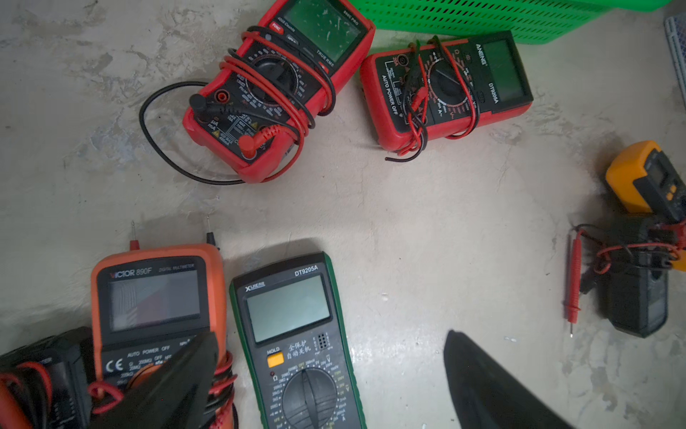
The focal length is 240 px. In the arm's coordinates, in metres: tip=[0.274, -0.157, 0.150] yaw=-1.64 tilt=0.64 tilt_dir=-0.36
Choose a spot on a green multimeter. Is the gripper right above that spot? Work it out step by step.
Green multimeter: at (284, 298)
Where the gripper would land: (305, 293)
Gap right in the image ≈ -0.016 m
Gap up in the image ≈ -0.003 m
Image right, in the arm's axes = (cos(yaw), sin(yaw)) = (cos(-1.64), sin(-1.64)) = (-0.069, -0.998)
Image up, in the arm's axes = (-sin(yaw), cos(yaw)) = (0.998, -0.069)
Move = gap right × image right + gap up × image up = -0.016 × (-0.069, -0.998) + (-0.003) × (0.998, -0.069) = (-0.002, 0.016) m
New position = tip + move = (0.274, -0.157) + (-0.002, 0.016) = (0.272, -0.141) m
Distance to move = √((-0.002)² + 0.016²) = 0.016 m
Lined up (within 0.02 m)? 0.016 < 0.02, so yes
